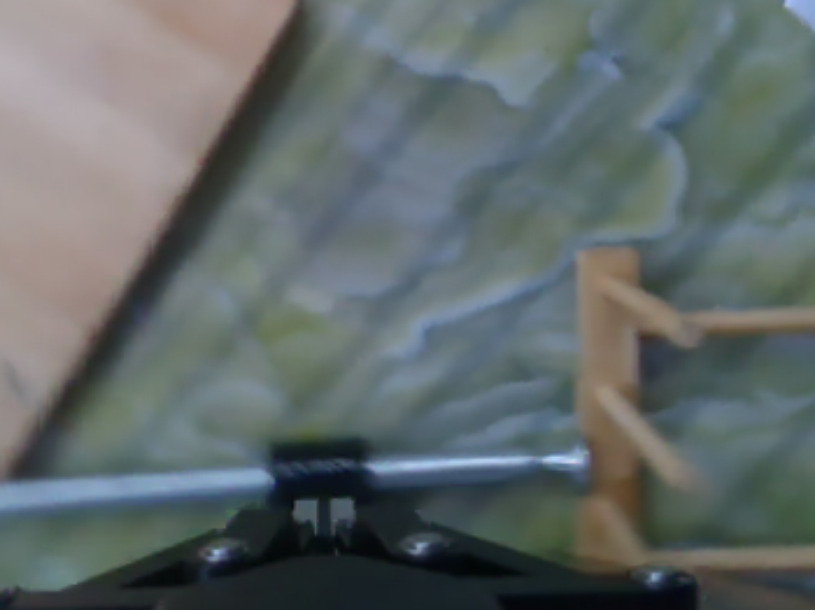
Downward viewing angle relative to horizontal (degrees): 81
